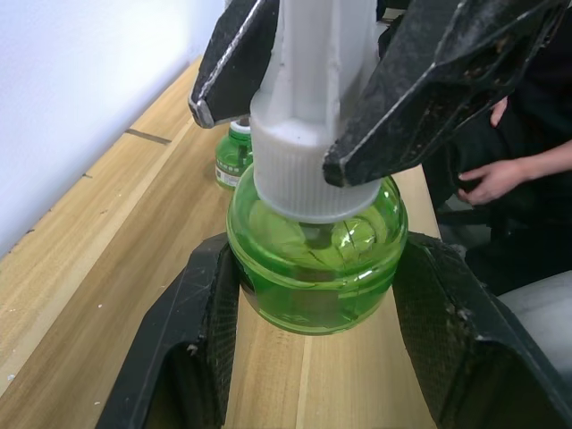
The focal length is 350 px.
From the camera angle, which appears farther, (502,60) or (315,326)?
(315,326)

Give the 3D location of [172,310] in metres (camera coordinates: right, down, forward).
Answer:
(-0.020, 0.018, 0.063)

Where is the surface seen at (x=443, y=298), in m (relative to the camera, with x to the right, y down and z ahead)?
(0.029, 0.016, 0.064)

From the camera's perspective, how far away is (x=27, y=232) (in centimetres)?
22.2

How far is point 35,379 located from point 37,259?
0.07m

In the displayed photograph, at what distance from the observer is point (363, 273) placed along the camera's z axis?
0.07 meters

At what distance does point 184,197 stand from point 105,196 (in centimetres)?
5.6

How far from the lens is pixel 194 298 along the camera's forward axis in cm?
6.5

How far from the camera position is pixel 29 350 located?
171 millimetres

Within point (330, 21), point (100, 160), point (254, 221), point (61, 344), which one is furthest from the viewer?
point (100, 160)

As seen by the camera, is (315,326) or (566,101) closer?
(315,326)

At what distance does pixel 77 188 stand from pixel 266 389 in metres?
0.20

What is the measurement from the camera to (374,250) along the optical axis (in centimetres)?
7.3

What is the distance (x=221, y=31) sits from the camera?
0.07 meters

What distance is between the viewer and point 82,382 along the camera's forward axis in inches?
6.47

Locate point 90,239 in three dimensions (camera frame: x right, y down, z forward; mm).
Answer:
(-123, 17, 225)

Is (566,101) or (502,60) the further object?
(566,101)

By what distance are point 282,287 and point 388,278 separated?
24 mm

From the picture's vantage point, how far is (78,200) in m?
0.25

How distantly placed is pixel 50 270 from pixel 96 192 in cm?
7.1

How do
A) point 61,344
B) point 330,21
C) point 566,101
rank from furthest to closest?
point 566,101
point 61,344
point 330,21

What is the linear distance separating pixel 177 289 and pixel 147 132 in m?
0.29

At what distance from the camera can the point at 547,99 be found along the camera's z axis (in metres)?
0.83
